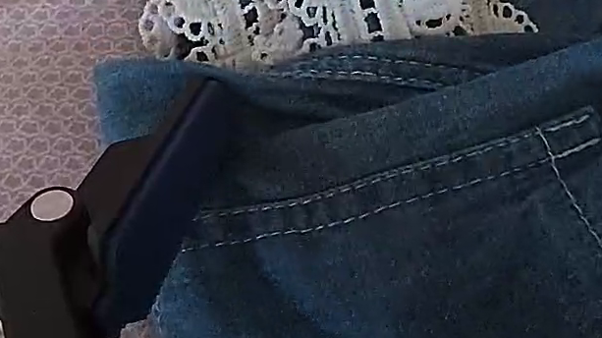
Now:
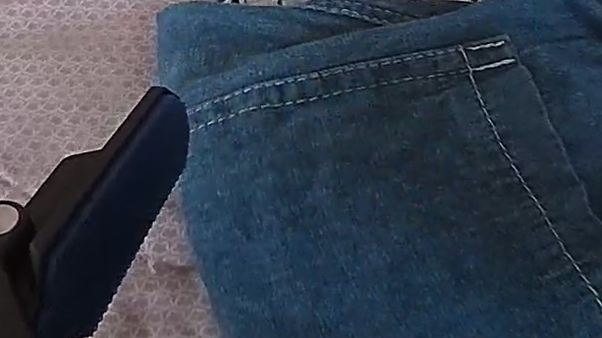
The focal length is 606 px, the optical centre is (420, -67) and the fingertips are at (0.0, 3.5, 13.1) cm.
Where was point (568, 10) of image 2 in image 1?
out of view
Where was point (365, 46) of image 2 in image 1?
[408, 140]
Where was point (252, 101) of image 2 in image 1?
[273, 226]
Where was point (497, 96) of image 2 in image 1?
[597, 198]
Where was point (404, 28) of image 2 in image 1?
[453, 100]
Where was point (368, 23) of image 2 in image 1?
[399, 87]
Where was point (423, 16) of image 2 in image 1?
[471, 71]
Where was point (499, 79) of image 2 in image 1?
[591, 170]
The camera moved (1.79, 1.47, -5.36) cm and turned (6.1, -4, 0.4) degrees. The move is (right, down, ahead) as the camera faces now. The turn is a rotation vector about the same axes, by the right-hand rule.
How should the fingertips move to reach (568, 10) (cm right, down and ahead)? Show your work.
In image 1: out of view, so can't triangulate
Depth ≈ 15.8 cm
Right of the camera ≈ 4.0 cm
Down from the camera ≈ 2.1 cm
Offset = (right, down, depth) - fingertips = (4.0, 2.1, 15.8) - (0.0, 3.5, 13.1) = (4.0, -1.4, 2.7) cm
Would closing now pinch that exact spot? no
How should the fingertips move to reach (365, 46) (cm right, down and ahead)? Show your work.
In image 1: (408, 140)
Lens distortion: small
Without the rotation = (408, 140) rotated by (-6.1, 4, -0.4) degrees = (453, 215)
Shift in y = 215 - 46 = 169 px
Pixels from centre = 215 - (-67) = 282 px
Depth = (focal length × move down - pixels from centre × move ahead) / shift = (606 × 1.47 - 282 × (-5.36)) / 169 = (890.82 - (-1511.52)) / 169 = 2402.34 / 169 = 14.2 cm
Right of the camera = (x - centre x) × depth / focal length = (365 - 420) × 14.2 / 606 = -1.3 cm
Down from the camera = (y - centre y) × depth / focal length = (46 - (-67)) × 14.2 / 606 = 2.6 cm
Offset = (right, down, depth) - fingertips = (-1.3, 2.6, 14.2) - (0.0, 3.5, 13.1) = (-1.3, -0.9, 1.1) cm
Would closing now pinch that exact spot? maybe
